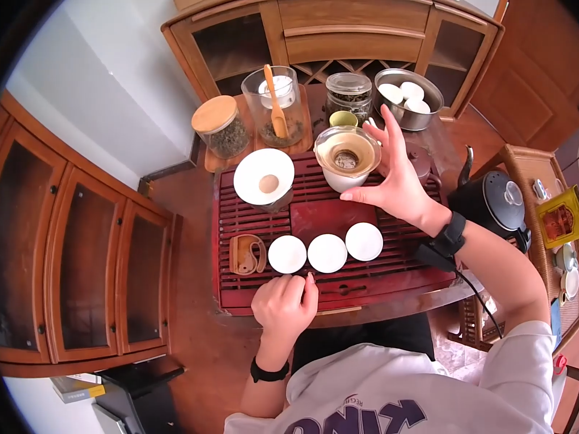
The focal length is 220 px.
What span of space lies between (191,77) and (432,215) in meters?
0.999

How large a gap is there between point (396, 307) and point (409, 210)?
0.196m

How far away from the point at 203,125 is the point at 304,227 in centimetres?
27.7

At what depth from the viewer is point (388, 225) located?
1.108 feet

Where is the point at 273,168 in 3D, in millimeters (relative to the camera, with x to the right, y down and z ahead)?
(-24, -70, 318)

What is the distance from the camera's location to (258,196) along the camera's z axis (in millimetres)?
299

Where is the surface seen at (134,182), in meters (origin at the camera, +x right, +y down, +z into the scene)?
(-1.060, -0.253, 1.236)

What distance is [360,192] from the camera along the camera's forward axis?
0.268 m

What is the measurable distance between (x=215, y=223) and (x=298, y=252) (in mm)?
163

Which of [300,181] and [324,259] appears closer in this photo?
[324,259]

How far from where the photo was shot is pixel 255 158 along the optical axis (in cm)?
30.2

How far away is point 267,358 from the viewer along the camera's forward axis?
30.0cm

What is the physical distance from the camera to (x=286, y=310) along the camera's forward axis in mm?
272

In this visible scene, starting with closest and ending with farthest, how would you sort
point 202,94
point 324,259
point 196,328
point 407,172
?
point 407,172 → point 324,259 → point 202,94 → point 196,328

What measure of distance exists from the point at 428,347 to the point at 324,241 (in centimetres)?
40.7

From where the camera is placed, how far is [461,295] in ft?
1.055

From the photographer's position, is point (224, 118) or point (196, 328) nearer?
point (224, 118)

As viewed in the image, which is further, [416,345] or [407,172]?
[416,345]

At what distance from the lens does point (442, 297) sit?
1.063ft

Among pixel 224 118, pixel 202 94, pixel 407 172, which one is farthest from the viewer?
pixel 202 94

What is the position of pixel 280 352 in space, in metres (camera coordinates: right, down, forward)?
(-0.017, 0.204, 0.292)

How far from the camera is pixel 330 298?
32.2cm

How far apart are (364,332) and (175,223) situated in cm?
112.3
